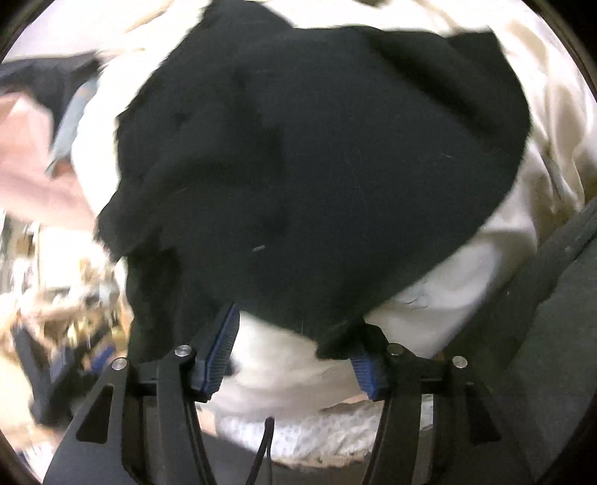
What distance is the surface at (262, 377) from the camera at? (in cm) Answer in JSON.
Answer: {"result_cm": 19.3}
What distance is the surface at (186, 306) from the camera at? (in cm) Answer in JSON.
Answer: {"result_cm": 21.4}
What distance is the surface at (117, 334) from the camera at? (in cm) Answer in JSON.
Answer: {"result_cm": 136.1}
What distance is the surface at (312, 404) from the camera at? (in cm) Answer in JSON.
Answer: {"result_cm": 19.1}
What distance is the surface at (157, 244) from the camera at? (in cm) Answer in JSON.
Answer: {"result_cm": 22.5}
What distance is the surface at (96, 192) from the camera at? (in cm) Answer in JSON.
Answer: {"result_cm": 42.8}
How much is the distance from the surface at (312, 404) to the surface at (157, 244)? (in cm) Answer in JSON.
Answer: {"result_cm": 23.5}
